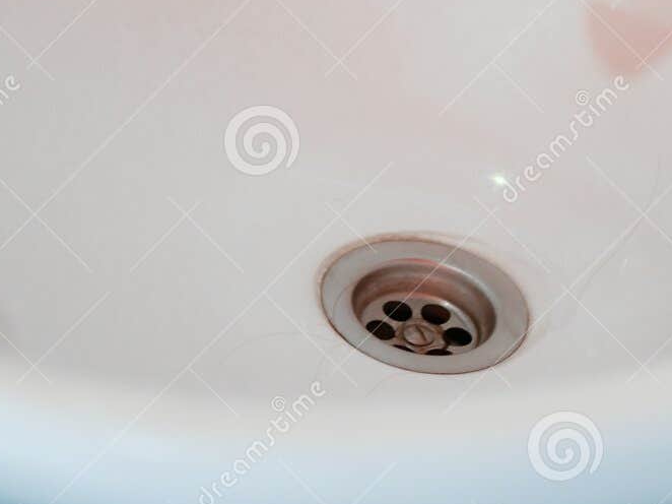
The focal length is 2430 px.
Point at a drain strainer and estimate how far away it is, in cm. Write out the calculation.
Position in the image: (424, 305)
Edge pixels: (322, 284), (525, 327)
Size in the image = √((525 − 322)² + (327 − 284)²) = 208 px
Real size ≈ 7.5 cm
Distance = focal length × real size ÷ size in the image = 2430 × 7.5 ÷ 208 = 87.6 cm
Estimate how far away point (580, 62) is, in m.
0.925
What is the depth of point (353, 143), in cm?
92.1
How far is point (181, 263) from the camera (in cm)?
87.2
